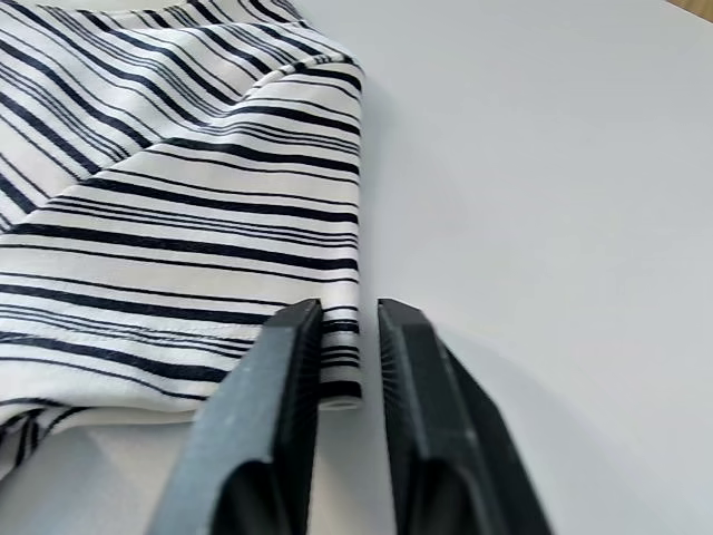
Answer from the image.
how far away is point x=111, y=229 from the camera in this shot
About 11.1 centimetres.
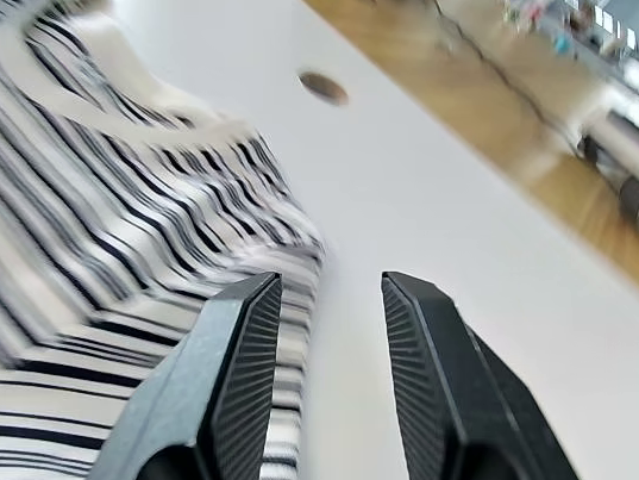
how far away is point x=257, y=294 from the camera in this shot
About 8.2 centimetres.
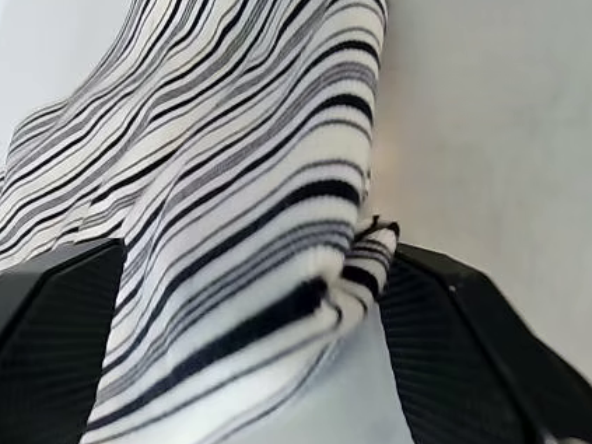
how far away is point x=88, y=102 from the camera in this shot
About 23.8 centimetres.
